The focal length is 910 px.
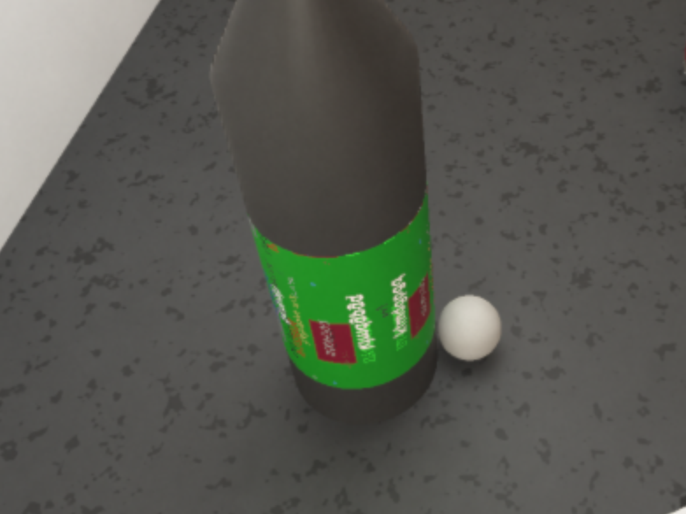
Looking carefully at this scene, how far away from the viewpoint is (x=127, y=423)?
55.5 centimetres

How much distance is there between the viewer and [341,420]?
1.756ft

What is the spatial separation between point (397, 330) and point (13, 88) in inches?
13.27

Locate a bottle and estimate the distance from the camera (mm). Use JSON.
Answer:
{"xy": [330, 158], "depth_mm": 366}

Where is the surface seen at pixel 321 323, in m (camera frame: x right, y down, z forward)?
(-0.010, 0.033, 0.459)

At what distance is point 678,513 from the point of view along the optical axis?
0.986ft

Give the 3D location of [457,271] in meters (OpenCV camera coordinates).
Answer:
(0.075, 0.009, 0.595)

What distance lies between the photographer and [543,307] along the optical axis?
1.867 feet

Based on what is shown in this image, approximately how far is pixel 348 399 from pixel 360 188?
16.9cm

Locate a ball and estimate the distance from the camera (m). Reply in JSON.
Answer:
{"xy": [469, 327], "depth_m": 0.525}

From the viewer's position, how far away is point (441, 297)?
58.4 cm

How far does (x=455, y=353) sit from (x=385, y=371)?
0.060m

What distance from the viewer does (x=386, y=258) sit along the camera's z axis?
42.6cm

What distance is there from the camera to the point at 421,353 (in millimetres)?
509

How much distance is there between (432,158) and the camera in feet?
2.172
